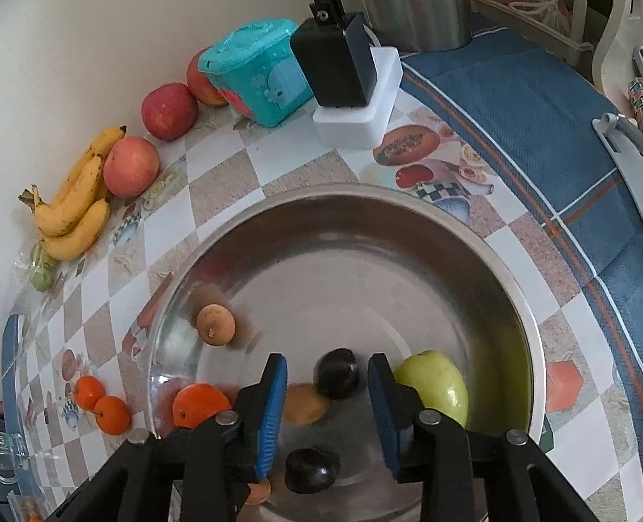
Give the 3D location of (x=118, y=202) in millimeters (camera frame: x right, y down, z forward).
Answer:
(-271, -85, 323)

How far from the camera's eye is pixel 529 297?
0.450 ft

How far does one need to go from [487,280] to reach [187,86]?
0.37 metres

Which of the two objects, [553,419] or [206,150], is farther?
[206,150]

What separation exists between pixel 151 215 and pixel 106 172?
0.09m

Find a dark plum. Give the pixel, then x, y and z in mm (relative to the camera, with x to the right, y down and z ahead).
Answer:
[336, 372], at (7, 51, 130)

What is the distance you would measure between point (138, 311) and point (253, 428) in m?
0.22

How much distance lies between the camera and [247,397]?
0.282 ft

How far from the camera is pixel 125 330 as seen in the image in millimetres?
228

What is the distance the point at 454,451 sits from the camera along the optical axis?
0.06m

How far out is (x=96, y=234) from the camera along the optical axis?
29.8 centimetres

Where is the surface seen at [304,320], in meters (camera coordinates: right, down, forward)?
(-0.010, 0.036, 0.177)

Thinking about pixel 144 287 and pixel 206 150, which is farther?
pixel 206 150

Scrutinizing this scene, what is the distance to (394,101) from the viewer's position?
0.736 ft

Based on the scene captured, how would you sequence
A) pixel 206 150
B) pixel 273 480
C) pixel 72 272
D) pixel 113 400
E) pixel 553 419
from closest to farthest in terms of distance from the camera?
pixel 553 419 → pixel 273 480 → pixel 113 400 → pixel 206 150 → pixel 72 272

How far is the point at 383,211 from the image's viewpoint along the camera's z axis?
158 millimetres

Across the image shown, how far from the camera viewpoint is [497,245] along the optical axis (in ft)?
0.51

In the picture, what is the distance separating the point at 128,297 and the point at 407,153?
0.900 ft
